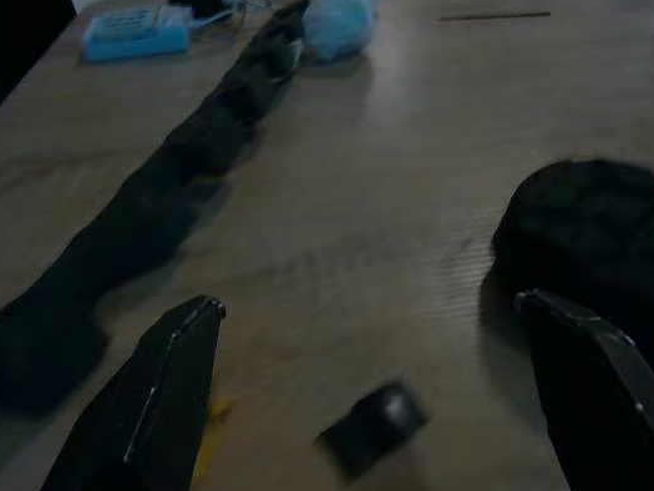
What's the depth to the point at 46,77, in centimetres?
I'd say 41.2 cm.
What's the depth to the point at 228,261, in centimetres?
I'd say 23.2 cm.
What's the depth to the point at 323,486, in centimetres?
I'd say 15.3 cm.
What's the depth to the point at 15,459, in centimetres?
I'd say 16.8 cm.
